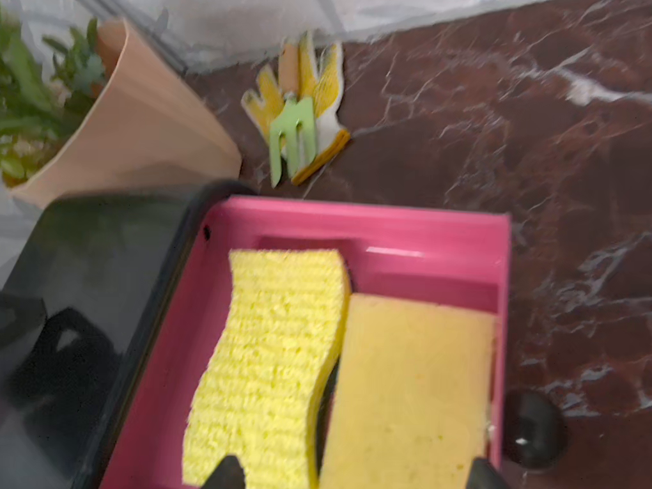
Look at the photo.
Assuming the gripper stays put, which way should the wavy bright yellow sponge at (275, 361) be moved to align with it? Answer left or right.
right
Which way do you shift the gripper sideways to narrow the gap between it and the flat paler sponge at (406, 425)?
right
